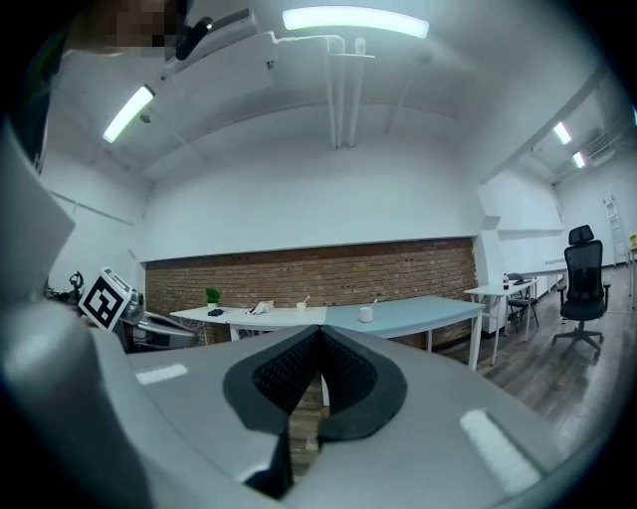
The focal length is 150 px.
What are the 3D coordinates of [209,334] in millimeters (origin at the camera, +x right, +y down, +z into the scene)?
(-1411, 1028, 1525)

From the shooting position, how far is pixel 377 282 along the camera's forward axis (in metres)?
1.54

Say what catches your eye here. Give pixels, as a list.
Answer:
- thin pale stick [307,299]

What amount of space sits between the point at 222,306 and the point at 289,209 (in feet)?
4.78

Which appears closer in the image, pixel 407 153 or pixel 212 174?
pixel 407 153

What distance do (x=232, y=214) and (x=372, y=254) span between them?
5.666 feet

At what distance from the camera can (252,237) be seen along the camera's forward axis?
161.0 cm

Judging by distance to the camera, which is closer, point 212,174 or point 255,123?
point 255,123

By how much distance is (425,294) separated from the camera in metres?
1.47

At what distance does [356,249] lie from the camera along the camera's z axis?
63.71 inches

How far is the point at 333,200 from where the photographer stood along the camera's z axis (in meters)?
1.58

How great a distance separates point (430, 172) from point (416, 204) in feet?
1.90

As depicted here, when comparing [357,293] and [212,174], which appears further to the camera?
[212,174]

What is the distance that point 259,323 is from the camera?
1023mm

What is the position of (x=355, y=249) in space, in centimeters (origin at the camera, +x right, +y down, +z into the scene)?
(38.6, -5.3, 161.9)

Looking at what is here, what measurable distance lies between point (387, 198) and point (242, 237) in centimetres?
170.5

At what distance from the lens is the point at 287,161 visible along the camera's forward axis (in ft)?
5.59

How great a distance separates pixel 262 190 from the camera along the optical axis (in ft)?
5.50
